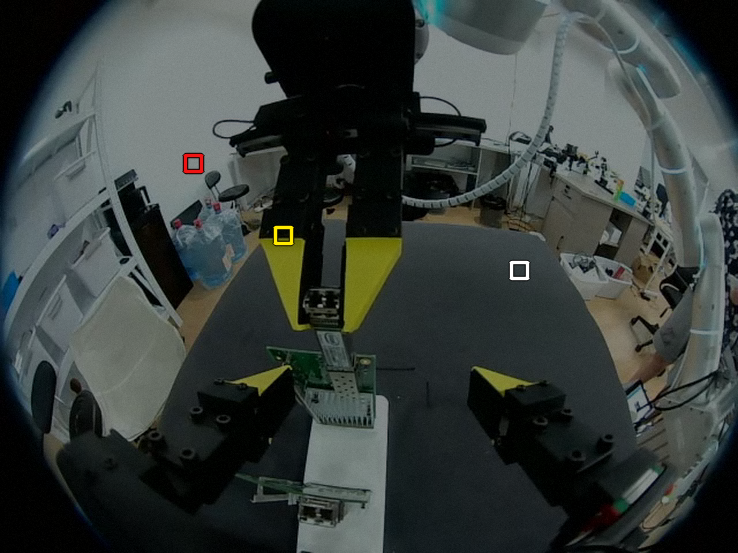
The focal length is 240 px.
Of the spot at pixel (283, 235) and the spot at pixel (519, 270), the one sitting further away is the spot at pixel (519, 270).
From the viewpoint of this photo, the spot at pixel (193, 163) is 1539 mm away.
